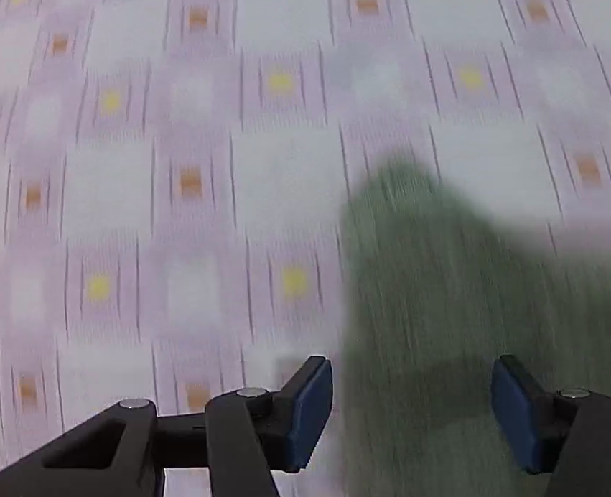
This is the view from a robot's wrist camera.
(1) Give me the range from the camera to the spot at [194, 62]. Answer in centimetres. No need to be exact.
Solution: 22
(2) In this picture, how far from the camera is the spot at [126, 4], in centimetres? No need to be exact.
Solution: 24
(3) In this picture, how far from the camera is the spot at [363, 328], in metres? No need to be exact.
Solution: 0.17
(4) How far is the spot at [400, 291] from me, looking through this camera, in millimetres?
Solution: 173
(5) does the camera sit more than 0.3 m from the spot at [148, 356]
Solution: Nope
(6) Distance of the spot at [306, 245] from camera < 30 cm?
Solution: Yep
